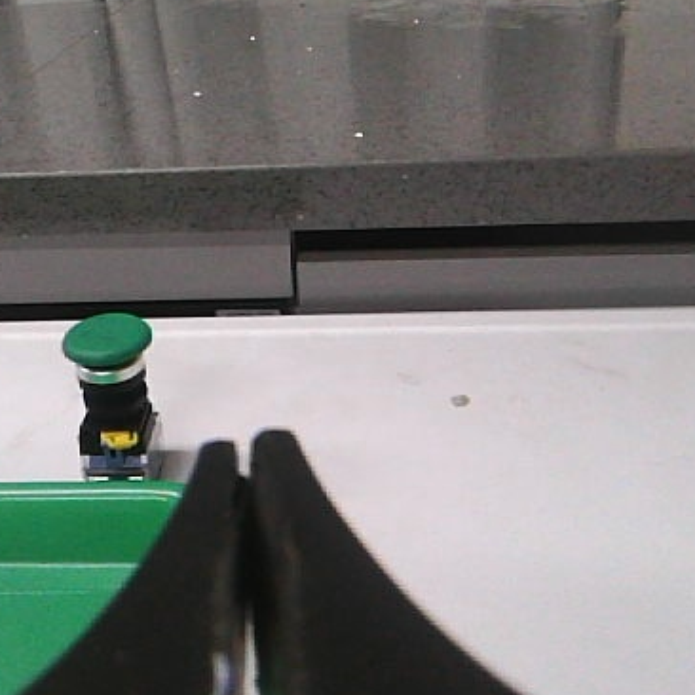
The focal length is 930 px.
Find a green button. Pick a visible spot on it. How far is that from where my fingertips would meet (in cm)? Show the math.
Where the fingertips would meet: pixel (262, 508), depth ≈ 11.7 cm
Green button: pixel (112, 338), depth ≈ 39.7 cm
Ahead = object depth - fingertip depth = 39.7 - 11.7 = 28.0 cm
Right of the fingertips ≈ -5.6 cm
Down from the fingertips ≈ 0.5 cm
Total distance = √(ahead² + right² + down²) = √(28.0² + (-5.6)² + 0.5²) = 28.6 cm
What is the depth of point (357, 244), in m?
0.549
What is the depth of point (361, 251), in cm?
55.3
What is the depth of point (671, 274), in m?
0.536
